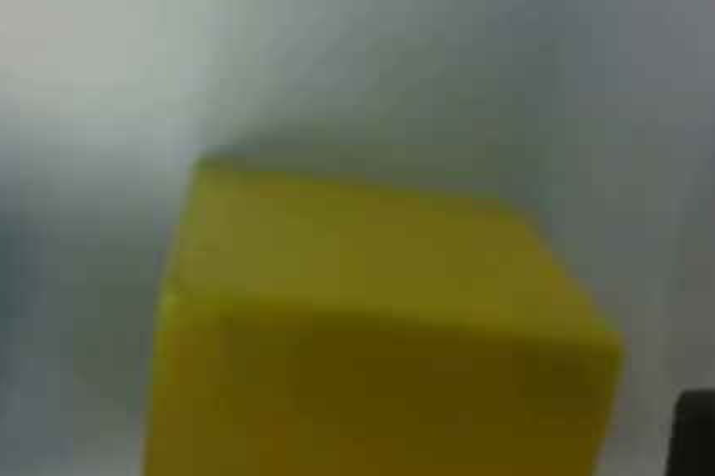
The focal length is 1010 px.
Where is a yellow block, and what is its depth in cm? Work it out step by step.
Pixel: (386, 373)
Endpoints: (154, 379), (604, 422)
Size in the image = sqrt((604 - 154)^2 + (422 - 379)^2) = 452 px
Physical size: about 4.0 cm
Depth = focal length * physical size / size in the image = 1010 * 4.0 / 452 = 8.9 cm
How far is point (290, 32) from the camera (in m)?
0.116
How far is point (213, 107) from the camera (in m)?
0.118
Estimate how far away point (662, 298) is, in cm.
12.5
